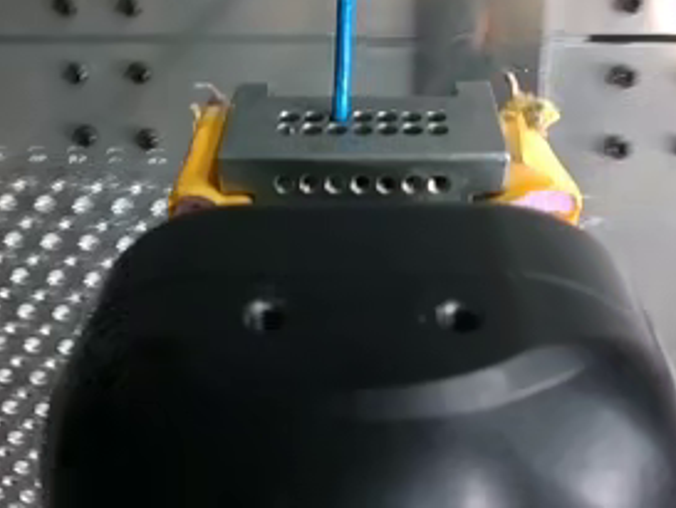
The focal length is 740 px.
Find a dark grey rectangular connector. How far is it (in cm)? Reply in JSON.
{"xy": [419, 149], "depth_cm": 12.3}
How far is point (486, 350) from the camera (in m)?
0.07
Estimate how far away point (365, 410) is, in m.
0.07
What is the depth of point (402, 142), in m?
0.12
